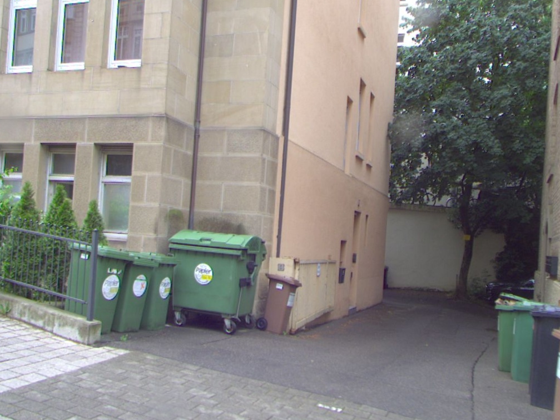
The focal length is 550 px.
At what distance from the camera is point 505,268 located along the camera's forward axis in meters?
25.4

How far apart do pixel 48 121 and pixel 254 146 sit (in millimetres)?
3548

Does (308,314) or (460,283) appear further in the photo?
(460,283)

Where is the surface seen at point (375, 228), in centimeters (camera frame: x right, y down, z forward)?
(318, 61, 1824)

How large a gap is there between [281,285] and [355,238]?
7.61 meters

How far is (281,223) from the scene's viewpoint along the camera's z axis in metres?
9.85

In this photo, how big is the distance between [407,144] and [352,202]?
5.36 metres

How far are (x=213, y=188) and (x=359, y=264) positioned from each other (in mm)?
7952

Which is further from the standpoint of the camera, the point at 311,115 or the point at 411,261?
the point at 411,261

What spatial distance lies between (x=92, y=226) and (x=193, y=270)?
1577 mm

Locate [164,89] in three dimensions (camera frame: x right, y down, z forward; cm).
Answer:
(-181, -181, 867)

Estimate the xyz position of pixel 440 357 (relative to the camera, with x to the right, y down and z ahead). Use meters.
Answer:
(2.64, 2.33, 8.95)

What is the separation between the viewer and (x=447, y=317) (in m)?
16.8

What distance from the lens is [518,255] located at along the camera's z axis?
82.4ft

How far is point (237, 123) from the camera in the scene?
9.30 meters

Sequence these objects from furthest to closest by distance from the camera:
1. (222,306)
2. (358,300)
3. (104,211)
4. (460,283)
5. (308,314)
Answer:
(460,283) → (358,300) → (308,314) → (104,211) → (222,306)

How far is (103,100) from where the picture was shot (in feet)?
29.7

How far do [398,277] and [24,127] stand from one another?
69.4 ft

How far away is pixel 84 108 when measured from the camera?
915cm

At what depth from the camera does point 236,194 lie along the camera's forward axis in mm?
9180

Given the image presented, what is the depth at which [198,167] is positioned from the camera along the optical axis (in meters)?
9.44

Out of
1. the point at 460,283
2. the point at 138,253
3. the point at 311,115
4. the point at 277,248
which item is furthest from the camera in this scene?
the point at 460,283

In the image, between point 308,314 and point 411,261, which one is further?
point 411,261
